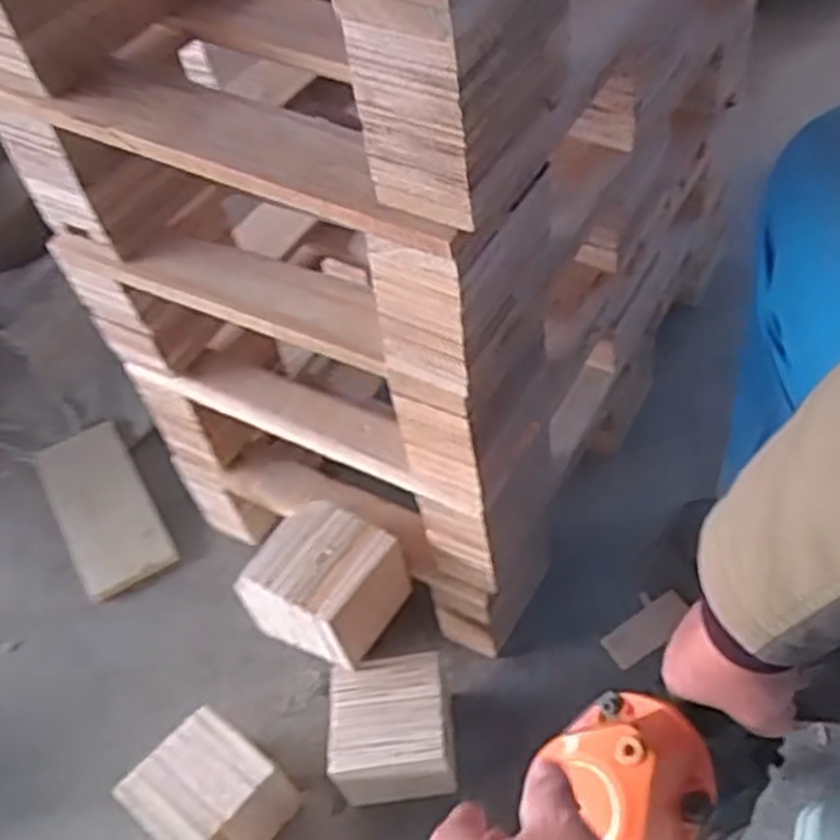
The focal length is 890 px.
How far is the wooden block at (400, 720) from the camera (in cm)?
77.6
